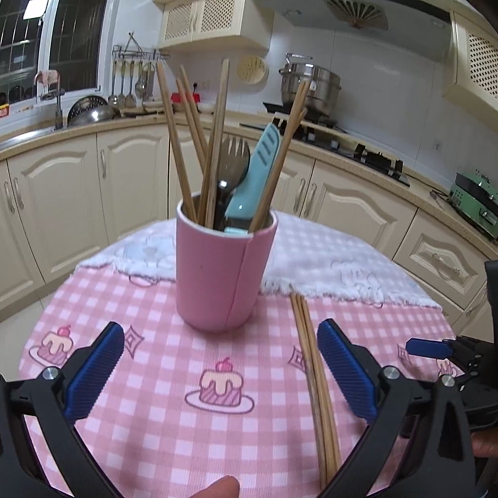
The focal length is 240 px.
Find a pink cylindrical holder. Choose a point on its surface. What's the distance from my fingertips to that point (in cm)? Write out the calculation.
Where the fingertips would meet: pixel (219, 317), depth ≈ 13.1 cm
Pink cylindrical holder: pixel (220, 268), depth ≈ 17.0 cm
Forward = object depth − fingertip depth = 17.0 − 13.1 = 3.9 cm
Right of the fingertips ≈ 0.1 cm
Down from the fingertips ≈ -2.6 cm
Distance = √(forward² + right² + down²) = √(3.9² + 0.1² + (-2.6)²) = 4.7 cm
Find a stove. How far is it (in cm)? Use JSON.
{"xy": [318, 130], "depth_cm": 78.9}
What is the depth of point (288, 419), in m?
0.152
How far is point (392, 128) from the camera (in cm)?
86.6
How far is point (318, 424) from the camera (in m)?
0.143
